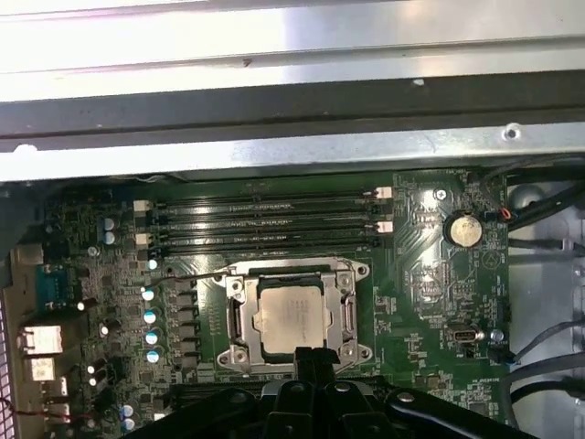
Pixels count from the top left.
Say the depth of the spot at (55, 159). The depth is 0.087 metres.
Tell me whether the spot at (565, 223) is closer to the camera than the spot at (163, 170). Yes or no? No
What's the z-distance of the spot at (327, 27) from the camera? It's about 0.255 metres away.
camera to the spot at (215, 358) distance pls 0.244 metres.
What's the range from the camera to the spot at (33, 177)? It's roughly 0.088 metres from the lens.
